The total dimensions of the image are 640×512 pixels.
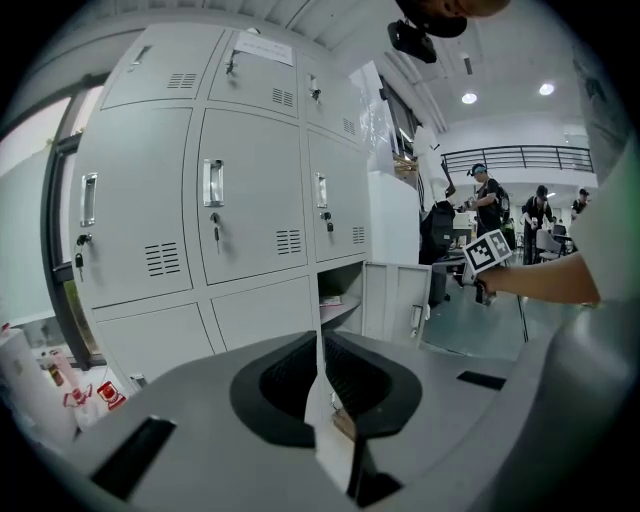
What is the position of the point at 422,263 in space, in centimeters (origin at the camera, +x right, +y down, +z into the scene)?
(98.5, 5.3, 127.0)

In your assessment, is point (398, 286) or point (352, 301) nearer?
point (398, 286)

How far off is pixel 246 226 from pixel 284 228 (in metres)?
0.10

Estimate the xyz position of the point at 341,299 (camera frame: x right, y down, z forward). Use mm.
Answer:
(112, 204, 719)

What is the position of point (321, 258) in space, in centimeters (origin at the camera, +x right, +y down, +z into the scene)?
(0.9, 0.2, 46.6)

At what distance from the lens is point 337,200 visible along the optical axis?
0.49 m

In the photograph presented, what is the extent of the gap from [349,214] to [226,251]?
0.41 meters

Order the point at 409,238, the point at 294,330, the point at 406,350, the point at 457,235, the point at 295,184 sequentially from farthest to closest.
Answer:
the point at 457,235, the point at 409,238, the point at 294,330, the point at 295,184, the point at 406,350

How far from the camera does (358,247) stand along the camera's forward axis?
0.57 meters

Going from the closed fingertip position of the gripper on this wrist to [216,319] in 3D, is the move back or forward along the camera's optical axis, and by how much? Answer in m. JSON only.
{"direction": "forward", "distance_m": 0.185}

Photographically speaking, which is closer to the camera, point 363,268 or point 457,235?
point 363,268

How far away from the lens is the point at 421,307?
0.48m

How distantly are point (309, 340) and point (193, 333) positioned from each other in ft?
1.12

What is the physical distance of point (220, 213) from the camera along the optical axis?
287 millimetres

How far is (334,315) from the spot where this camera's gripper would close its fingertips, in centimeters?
52.6

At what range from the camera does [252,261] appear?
34.1cm

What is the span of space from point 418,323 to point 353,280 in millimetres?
342

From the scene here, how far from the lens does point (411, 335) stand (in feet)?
1.69

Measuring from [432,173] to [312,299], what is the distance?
132.3 centimetres

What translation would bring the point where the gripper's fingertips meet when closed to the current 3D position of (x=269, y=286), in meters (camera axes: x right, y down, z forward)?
(-0.133, 0.019, 0.261)

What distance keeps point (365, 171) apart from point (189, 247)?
0.66m

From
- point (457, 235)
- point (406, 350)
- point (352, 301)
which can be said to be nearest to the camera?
point (406, 350)

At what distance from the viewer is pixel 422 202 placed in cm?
105.7

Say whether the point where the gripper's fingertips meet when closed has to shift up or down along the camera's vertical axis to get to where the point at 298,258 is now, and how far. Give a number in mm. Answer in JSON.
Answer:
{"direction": "up", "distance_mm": 52}

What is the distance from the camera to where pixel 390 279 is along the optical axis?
0.55m

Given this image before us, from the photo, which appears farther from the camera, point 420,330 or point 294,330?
point 420,330

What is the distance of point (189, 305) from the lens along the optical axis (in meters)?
0.26
